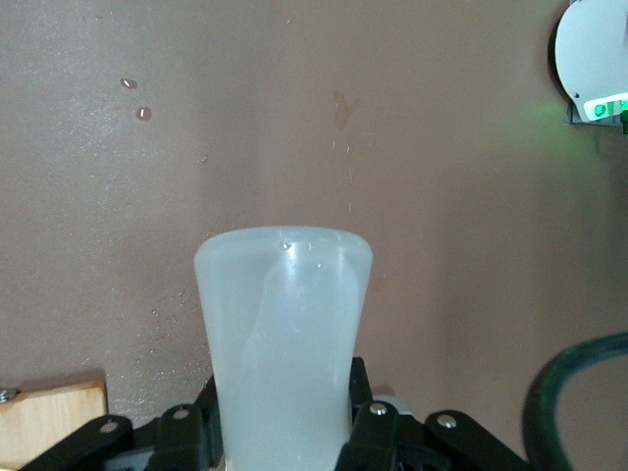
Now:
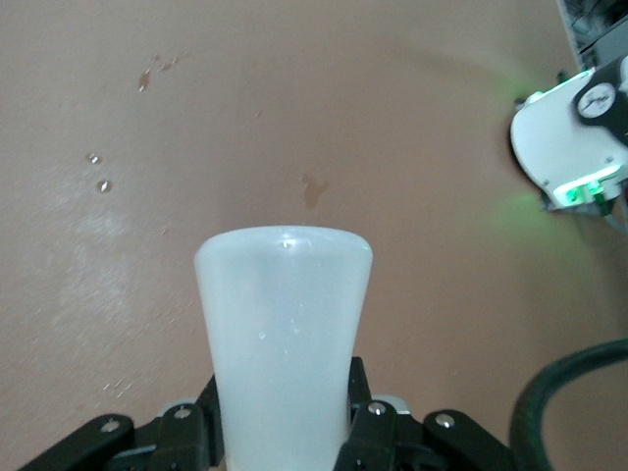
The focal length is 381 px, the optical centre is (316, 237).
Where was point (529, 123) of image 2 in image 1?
[577, 23]
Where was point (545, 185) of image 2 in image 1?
[575, 98]
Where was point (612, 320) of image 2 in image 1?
[601, 230]
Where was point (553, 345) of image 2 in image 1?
[543, 253]
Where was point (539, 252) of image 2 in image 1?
[551, 167]
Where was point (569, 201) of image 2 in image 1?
[596, 115]
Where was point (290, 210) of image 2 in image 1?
[322, 132]
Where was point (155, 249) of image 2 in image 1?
[199, 176]
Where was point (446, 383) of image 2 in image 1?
[446, 286]
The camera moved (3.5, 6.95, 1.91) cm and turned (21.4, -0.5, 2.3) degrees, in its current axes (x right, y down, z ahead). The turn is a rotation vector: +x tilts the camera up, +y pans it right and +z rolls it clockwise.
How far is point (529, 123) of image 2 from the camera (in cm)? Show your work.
Same point in image 1: (577, 23)
Lens distortion: small
Corrected for the turn = (577, 23) rotated by (-21.4, 0.5, -2.3) degrees = (544, 175)
Parallax in y = 175 - 123 = 52 px
Pixels from centre = 175 - 237 = -62 px
Depth = (focal length · move down - pixels from centre · move ahead) / parallax = (381 · 6.95 - (-62) · 1.91) / 52 = (2647.95 - (-118.42)) / 52 = 2766.37 / 52 = 53.2 cm
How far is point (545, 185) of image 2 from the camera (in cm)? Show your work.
Same point in image 1: (575, 98)
Lens distortion: small
Corrected for the turn = (575, 98) rotated by (-21.4, 0.5, -2.3) degrees = (560, 236)
Parallax in y = 236 - 185 = 51 px
Pixels from centre = 236 - 237 = -1 px
Depth = (focal length · move down - pixels from centre · move ahead) / parallax = (381 · 6.95 - (-1) · 1.91) / 51 = (2647.95 - (-1.91)) / 51 = 2649.86 / 51 = 52.0 cm
